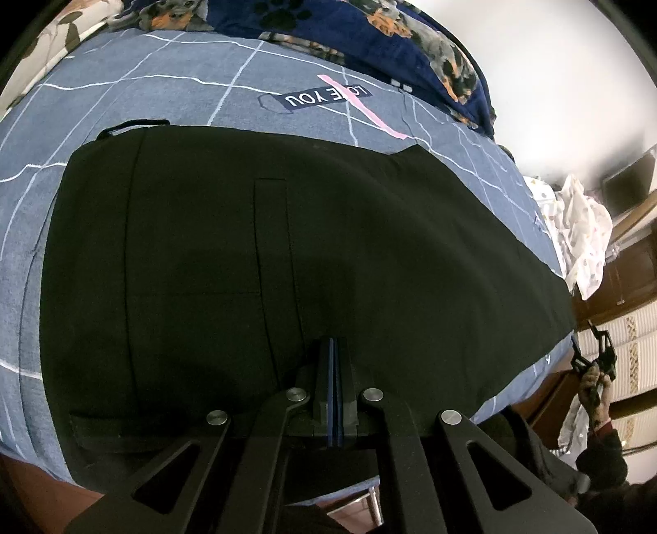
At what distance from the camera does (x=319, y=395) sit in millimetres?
79

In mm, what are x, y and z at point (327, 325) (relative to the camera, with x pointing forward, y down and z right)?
(125, 24, -1)

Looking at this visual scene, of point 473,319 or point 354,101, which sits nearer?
point 473,319

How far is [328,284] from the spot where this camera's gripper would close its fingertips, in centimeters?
3.1

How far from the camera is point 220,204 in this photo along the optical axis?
0.117 meters

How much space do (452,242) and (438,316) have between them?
0.071 meters

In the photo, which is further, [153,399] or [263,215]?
[263,215]

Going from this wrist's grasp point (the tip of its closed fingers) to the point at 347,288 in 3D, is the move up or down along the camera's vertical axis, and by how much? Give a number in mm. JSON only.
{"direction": "up", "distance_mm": 29}

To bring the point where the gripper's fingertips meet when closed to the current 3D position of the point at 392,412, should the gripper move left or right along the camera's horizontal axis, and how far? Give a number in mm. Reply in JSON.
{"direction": "right", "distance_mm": 20}

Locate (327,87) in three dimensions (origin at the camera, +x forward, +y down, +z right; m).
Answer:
(0.235, -0.222, -0.003)

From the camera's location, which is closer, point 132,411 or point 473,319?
point 132,411

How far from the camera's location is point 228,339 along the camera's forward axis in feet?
0.337

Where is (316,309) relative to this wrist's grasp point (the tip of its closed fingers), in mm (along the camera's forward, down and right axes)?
(-5, -19, -6)

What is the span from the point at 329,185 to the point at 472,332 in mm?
148

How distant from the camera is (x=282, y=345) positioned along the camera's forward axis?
0.112 meters

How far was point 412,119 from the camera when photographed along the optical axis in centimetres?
29.7

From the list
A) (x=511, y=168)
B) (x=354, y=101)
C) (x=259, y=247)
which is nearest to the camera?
(x=259, y=247)

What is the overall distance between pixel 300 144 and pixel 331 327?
0.117 metres

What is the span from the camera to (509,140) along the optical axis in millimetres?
658

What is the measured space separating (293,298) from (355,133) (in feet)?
0.625

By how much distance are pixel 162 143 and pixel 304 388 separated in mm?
146

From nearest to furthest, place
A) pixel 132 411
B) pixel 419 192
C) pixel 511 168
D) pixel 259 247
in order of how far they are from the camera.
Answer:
pixel 132 411 → pixel 259 247 → pixel 419 192 → pixel 511 168

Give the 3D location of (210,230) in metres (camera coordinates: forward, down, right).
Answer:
(0.112, -0.023, -0.058)

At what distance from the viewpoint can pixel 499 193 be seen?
377 mm

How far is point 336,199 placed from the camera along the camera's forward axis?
0.483ft

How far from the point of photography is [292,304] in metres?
0.120

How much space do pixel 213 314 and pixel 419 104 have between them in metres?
0.435
